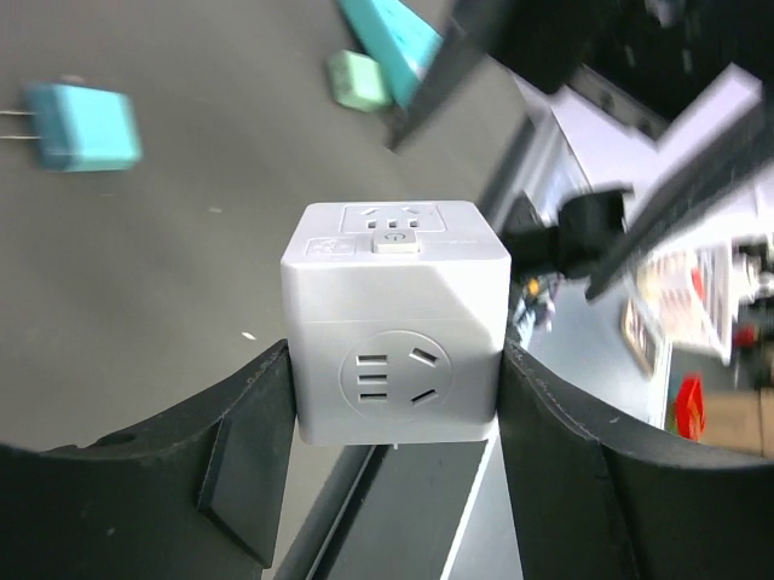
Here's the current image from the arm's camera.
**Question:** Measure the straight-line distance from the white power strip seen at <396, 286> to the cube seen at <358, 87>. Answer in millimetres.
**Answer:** Just about 342mm.

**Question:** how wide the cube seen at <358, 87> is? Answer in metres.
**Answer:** Best guess: 0.048m.

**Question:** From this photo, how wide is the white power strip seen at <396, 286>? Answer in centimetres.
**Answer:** Approximately 5.7cm.

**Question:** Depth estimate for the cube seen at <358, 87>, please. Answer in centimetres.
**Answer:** Maybe 40.8cm.

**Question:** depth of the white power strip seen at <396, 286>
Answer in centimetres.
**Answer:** Its depth is about 11.6cm.

